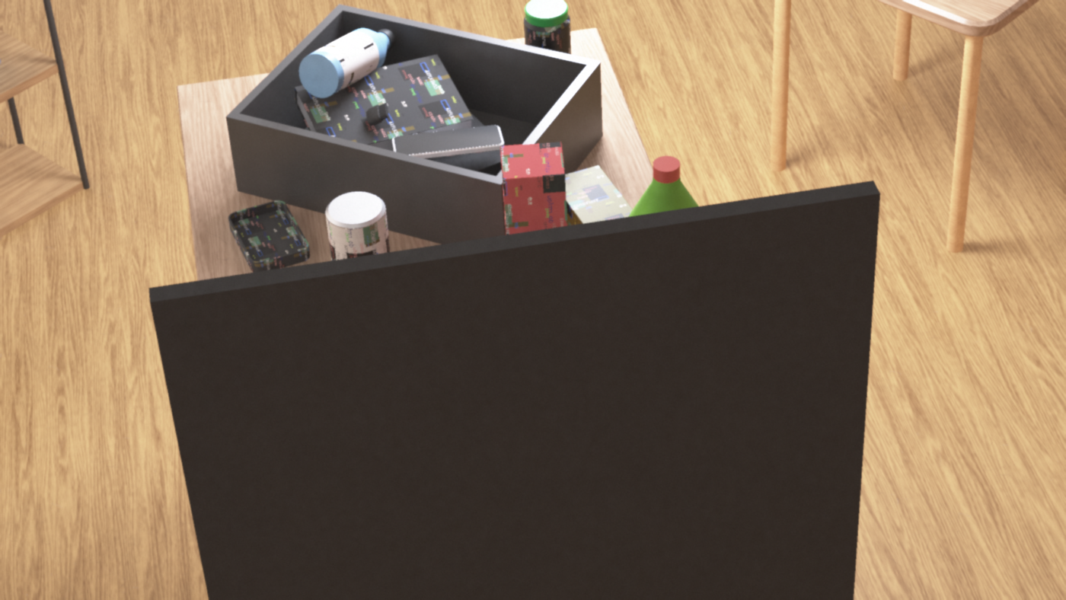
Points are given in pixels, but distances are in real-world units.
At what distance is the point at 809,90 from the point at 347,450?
236.1 centimetres

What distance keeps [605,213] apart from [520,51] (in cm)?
32.8

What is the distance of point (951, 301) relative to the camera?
12.068 ft

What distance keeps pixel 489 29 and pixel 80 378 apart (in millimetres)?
1220

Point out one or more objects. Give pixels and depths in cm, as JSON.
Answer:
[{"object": "bottle", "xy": [345, 61], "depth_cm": 290.9}, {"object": "book", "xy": [406, 97], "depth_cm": 295.1}]

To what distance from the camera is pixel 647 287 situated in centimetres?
194.2

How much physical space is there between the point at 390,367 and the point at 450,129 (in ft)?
3.360

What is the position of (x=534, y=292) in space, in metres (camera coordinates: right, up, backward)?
(0.002, 0.006, -1.922)

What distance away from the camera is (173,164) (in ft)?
13.423

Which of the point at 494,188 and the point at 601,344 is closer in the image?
the point at 601,344

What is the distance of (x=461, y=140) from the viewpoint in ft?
9.410

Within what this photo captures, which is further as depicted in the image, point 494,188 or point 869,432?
point 869,432

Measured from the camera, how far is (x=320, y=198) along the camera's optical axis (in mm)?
2889

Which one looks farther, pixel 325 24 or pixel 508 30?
pixel 508 30

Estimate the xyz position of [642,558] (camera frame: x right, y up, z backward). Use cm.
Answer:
(10.6, -25.1, -215.1)

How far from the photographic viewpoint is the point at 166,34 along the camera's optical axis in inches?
175.17

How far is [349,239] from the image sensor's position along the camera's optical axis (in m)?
2.710

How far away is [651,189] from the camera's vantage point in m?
2.436
